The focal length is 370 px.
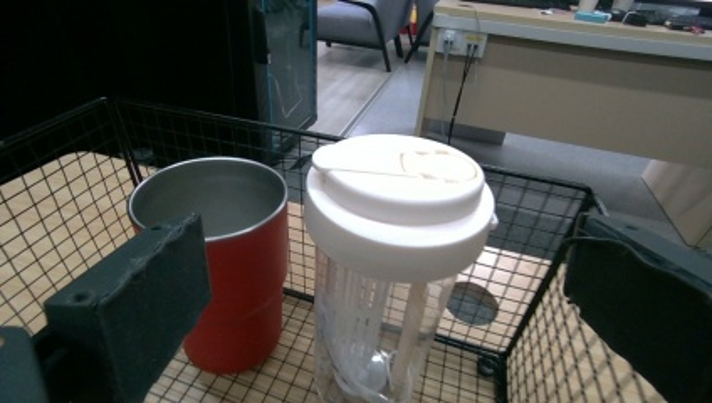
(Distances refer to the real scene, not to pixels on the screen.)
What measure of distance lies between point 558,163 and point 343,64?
1916 millimetres

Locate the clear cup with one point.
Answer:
(387, 319)

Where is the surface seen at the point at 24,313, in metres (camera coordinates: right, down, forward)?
(-0.273, 0.092, 0.299)

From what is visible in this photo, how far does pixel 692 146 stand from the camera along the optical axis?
1307 mm

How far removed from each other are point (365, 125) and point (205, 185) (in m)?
1.958

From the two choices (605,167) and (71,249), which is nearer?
(71,249)

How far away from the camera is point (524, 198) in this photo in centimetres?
165.3

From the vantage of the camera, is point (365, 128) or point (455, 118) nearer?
point (455, 118)

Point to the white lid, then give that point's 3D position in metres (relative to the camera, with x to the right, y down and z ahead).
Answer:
(400, 202), at (0.017, 0.000, 0.140)

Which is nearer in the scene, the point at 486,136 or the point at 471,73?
the point at 471,73

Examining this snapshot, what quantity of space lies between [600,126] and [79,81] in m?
1.827

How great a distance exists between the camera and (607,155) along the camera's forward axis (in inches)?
81.62

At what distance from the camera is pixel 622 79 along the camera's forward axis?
1246 millimetres

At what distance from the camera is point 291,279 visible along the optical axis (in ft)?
1.117

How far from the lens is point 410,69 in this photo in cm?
311.7

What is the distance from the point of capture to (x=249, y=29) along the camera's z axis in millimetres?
1231

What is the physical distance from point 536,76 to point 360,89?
1510 mm

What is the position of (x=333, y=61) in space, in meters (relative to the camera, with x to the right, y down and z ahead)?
(-0.191, -1.220, 3.180)

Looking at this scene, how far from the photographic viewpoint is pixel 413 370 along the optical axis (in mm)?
197
